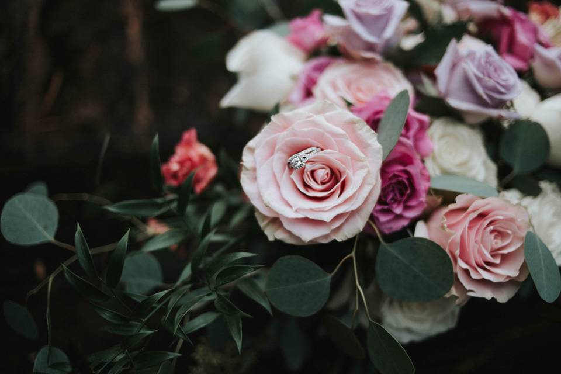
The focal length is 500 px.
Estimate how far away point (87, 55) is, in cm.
48.0
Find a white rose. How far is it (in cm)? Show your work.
Position in the image: (262, 71)
Endpoints: (237, 107), (284, 39)
Size in pixels = √((284 − 237)² + (107 − 39)²) = 83 px
Physical size ≈ 6.3 cm
Depth = focal length × physical size / size in pixels = 500 × 6.3 / 83 = 38.0 cm
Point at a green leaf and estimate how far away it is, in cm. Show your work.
Position in the image: (414, 270)
Endpoints: (376, 262), (453, 277)
Size in pixels = √((453 − 376)² + (277 − 262)²) = 78 px
Physical size ≈ 4.5 cm
Depth = focal length × physical size / size in pixels = 500 × 4.5 / 78 = 28.8 cm
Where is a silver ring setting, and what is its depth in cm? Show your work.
Position in the image: (302, 157)
Endpoints: (288, 165), (318, 147)
Size in pixels = √((318 − 288)² + (165 − 147)²) = 35 px
Physical size ≈ 1.9 cm
Depth = focal length × physical size / size in pixels = 500 × 1.9 / 35 = 27.1 cm
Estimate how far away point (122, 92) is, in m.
0.49
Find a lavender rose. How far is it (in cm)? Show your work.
Position in the image: (477, 82)
Endpoints: (442, 57), (517, 115)
Size in pixels = √((517 − 442)² + (115 − 57)²) = 95 px
Physical size ≈ 6.1 cm
Depth = focal length × physical size / size in pixels = 500 × 6.1 / 95 = 32.1 cm
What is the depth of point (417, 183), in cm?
28.8
